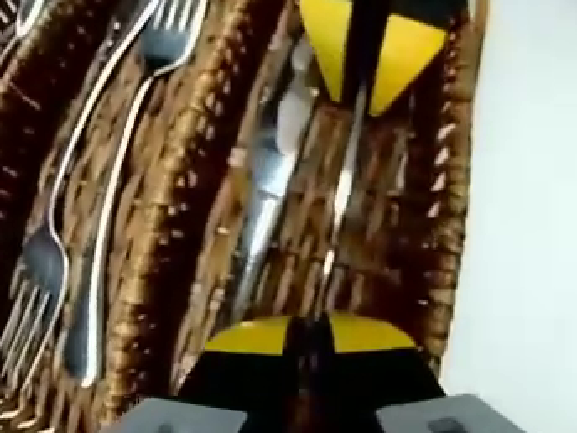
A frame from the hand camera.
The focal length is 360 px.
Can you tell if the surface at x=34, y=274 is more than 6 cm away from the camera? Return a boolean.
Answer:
true
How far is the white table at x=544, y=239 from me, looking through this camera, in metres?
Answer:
0.148 m or so.
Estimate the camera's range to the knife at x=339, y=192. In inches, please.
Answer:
Close to 5.4 in.
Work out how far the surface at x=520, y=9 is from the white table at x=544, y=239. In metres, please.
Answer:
0.158 m or so.
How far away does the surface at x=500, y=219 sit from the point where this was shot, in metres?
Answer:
Approximately 0.149 m.
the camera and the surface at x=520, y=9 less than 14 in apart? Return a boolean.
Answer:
true
